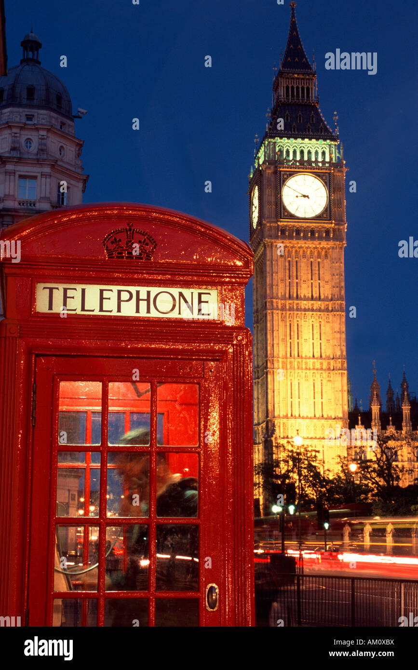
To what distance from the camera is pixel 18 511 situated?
3.00m

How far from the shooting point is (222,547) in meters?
3.11

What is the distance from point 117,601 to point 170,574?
208 millimetres

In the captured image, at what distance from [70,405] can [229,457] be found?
0.63 metres

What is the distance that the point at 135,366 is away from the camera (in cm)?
316

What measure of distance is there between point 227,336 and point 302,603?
1024 cm

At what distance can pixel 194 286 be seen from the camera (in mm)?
3311

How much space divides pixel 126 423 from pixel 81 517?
37 cm

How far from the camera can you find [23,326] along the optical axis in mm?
3148

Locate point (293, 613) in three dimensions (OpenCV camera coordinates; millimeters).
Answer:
(1116, 3661, 11148)

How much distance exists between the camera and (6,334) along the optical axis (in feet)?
10.3

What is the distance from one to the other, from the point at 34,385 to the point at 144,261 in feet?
2.08

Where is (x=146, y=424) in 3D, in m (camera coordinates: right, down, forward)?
(-0.23, 0.33, 3.09)

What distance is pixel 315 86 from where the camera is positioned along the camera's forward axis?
6625 centimetres

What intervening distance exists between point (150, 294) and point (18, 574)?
113 centimetres

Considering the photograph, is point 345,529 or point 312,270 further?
point 312,270

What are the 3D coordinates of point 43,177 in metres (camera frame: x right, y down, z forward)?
(-5.25, -5.00, 26.86)

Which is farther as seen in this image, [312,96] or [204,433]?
[312,96]

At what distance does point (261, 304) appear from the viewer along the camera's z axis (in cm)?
6272

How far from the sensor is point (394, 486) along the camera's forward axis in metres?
40.6
